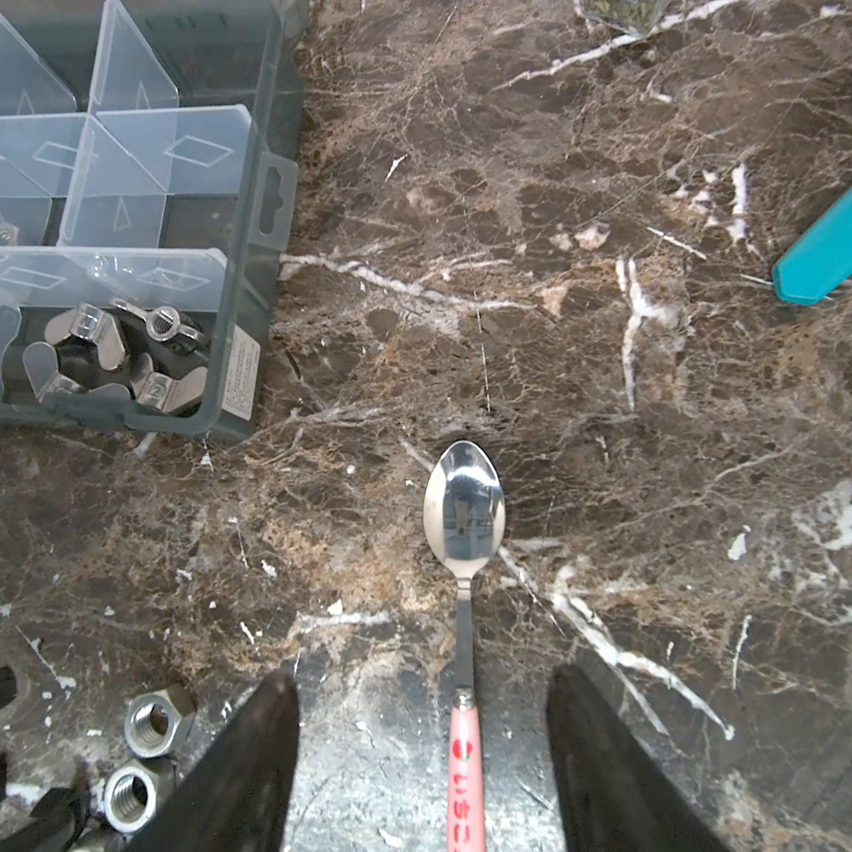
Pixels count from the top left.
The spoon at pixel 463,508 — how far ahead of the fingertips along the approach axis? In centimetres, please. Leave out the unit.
9.9

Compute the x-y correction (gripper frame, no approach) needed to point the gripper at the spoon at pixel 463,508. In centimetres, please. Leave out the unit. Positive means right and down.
1.8, 3.2

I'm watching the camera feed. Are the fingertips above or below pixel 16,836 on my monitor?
above

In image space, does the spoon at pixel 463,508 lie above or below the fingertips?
above

